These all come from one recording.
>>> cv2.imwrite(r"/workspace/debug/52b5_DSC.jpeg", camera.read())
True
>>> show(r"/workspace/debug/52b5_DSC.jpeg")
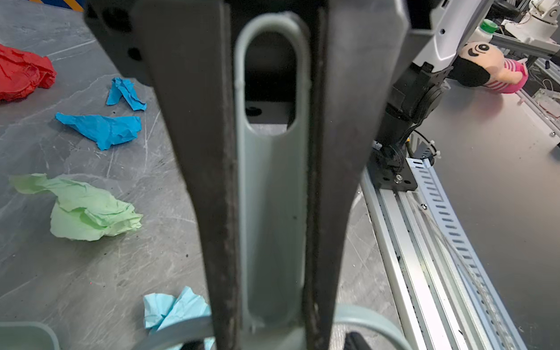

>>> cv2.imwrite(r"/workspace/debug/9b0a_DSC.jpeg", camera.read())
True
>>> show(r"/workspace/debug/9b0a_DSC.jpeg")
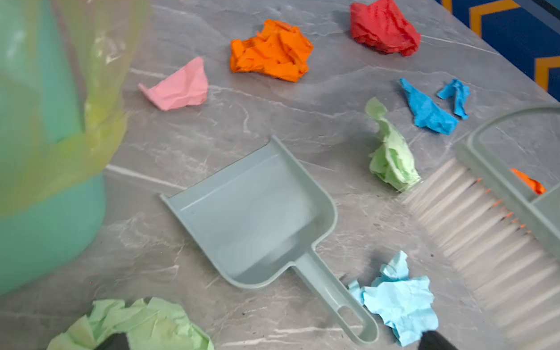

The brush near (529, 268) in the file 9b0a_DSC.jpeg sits 13.9 cm from the camera.
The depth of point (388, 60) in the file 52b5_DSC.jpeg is 6.3 cm.
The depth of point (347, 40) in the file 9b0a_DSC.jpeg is 47.0 cm.
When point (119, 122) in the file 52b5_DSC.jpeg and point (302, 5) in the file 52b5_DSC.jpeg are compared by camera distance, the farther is point (119, 122) in the file 52b5_DSC.jpeg.
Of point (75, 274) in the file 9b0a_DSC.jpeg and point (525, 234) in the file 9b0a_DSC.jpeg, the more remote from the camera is point (75, 274) in the file 9b0a_DSC.jpeg.
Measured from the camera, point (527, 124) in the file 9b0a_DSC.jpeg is 47.4 cm away.
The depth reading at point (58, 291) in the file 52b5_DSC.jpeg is 25.4 cm.
